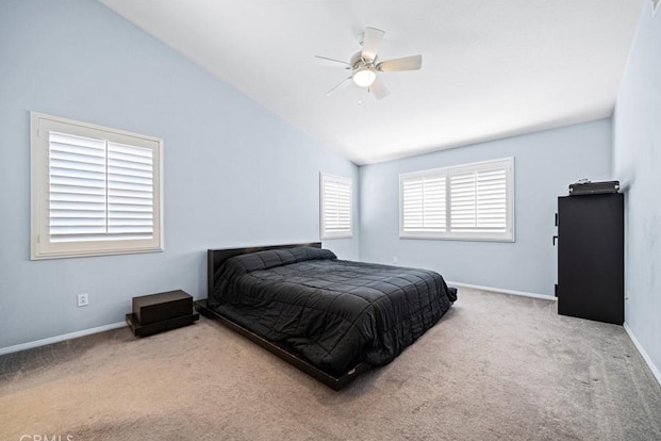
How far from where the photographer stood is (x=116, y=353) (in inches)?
95.8

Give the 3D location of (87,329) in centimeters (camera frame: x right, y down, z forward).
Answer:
(-249, 112, 283)

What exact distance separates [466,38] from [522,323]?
303 centimetres

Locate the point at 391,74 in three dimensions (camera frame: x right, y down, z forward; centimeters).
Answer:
(72, -173, 328)

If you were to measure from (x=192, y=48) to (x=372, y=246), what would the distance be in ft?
15.3

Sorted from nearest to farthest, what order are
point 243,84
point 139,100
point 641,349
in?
point 641,349 → point 139,100 → point 243,84

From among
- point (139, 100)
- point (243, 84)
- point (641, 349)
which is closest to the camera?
point (641, 349)

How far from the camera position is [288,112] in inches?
177

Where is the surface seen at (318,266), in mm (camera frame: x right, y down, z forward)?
(-156, 633, 3737)

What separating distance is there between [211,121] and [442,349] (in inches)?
153

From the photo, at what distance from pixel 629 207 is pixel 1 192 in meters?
5.85

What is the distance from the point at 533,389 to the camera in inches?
72.9

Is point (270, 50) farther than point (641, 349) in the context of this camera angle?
Yes

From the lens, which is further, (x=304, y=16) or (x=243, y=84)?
(x=243, y=84)

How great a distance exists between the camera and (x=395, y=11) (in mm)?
2485

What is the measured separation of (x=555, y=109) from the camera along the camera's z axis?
11.5 ft

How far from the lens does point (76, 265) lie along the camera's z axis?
2778 millimetres

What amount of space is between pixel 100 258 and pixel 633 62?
5533 millimetres

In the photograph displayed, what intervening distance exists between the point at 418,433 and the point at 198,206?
11.1ft

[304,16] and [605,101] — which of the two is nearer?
[304,16]

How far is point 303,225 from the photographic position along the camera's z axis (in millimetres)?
5053

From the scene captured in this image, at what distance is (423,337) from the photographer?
8.98ft

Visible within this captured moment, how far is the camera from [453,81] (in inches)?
128
